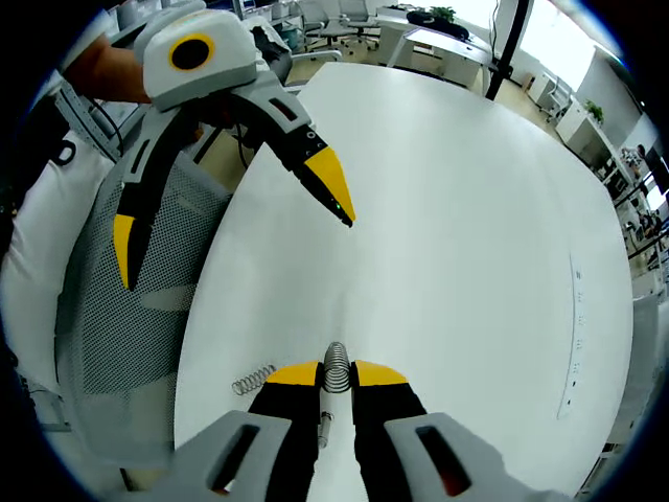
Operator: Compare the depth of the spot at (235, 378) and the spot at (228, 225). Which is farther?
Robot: spot at (228, 225)
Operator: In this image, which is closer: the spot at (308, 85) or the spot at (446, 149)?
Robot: spot at (446, 149)
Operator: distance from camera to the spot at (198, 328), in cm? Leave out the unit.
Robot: 20.9
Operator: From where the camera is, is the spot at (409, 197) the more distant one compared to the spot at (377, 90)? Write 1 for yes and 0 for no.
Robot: 0
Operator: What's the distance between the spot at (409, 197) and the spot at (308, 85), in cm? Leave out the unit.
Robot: 35.3
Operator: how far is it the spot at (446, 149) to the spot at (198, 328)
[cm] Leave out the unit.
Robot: 43.3
